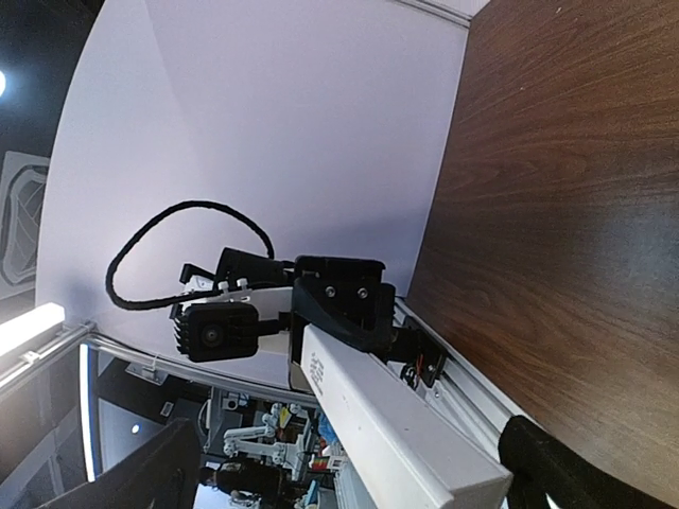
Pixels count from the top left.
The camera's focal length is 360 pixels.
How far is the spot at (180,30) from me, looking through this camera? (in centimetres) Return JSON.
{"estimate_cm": 68.9}

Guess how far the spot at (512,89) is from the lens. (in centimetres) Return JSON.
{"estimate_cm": 49.2}

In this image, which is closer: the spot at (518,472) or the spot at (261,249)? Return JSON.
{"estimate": "spot at (518,472)"}

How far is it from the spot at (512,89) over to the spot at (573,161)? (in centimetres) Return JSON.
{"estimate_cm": 22.1}

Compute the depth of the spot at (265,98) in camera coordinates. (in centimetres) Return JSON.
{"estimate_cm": 73.8}

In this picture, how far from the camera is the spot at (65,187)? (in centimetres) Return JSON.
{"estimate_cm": 69.0}

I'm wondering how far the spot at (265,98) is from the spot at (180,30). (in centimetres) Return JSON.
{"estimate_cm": 29.3}

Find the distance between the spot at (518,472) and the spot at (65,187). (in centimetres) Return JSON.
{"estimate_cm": 98.0}

